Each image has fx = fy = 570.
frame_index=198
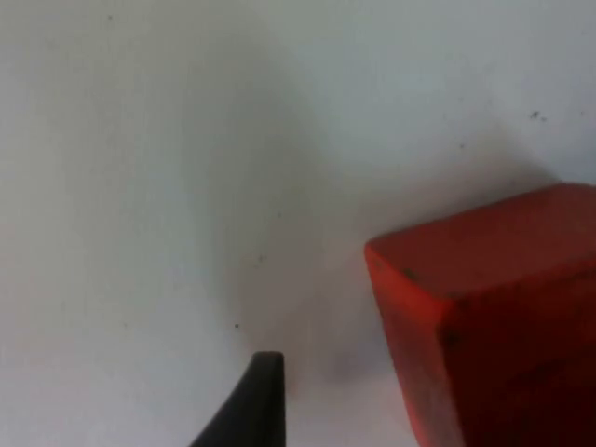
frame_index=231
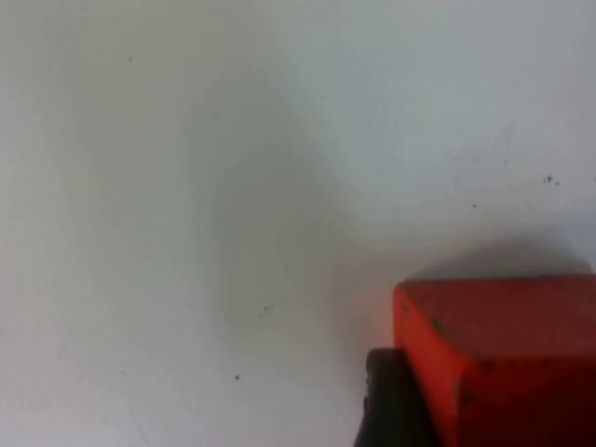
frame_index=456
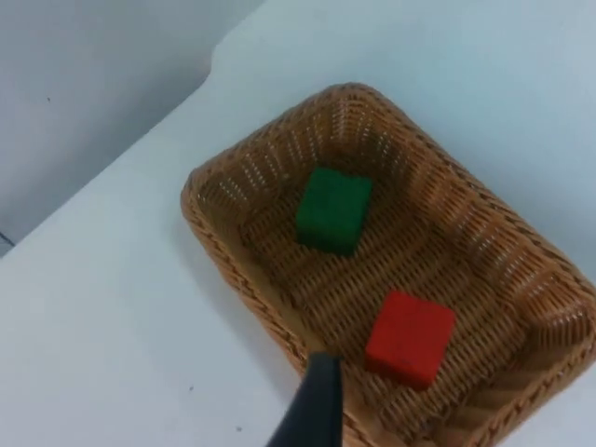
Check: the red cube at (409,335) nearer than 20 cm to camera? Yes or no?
No.
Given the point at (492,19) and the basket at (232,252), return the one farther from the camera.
point at (492,19)
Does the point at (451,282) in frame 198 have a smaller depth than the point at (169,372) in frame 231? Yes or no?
Yes.
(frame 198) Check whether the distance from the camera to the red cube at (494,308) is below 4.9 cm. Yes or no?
No.
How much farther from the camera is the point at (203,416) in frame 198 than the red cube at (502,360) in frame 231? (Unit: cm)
5.3
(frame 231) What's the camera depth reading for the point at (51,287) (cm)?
12.5
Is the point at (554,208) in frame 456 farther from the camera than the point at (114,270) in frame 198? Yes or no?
Yes.
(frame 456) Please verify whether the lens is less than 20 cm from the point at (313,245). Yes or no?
No.
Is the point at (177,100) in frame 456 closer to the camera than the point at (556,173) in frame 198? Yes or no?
No.
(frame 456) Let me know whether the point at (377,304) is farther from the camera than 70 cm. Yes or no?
No.
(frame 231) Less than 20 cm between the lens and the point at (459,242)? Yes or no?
Yes.
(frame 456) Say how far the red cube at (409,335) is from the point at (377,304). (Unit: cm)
6.9
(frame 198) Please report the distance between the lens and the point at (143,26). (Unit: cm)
12.0
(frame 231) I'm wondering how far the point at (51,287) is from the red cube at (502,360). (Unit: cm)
9.4
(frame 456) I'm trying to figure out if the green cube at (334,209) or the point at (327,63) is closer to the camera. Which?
green cube at (334,209)
